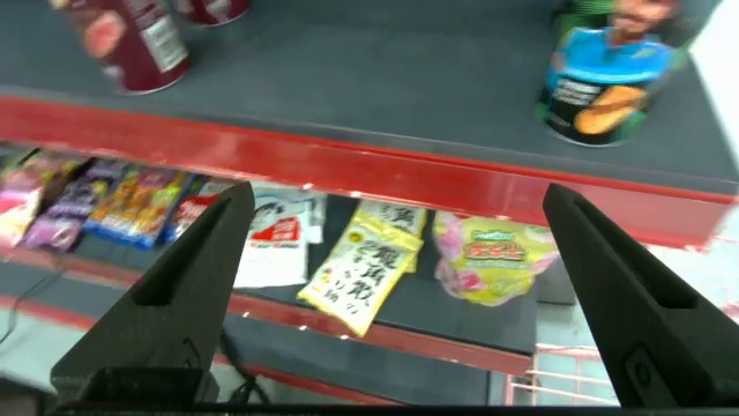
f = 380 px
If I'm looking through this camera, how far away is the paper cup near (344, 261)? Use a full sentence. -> I can't tell, because I don't see any paper cup.
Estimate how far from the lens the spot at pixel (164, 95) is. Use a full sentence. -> The distance from the camera to the spot at pixel (164, 95) comes out to 29.9 centimeters.
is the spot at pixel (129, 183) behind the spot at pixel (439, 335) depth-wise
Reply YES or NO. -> YES.
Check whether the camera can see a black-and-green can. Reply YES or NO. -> YES.
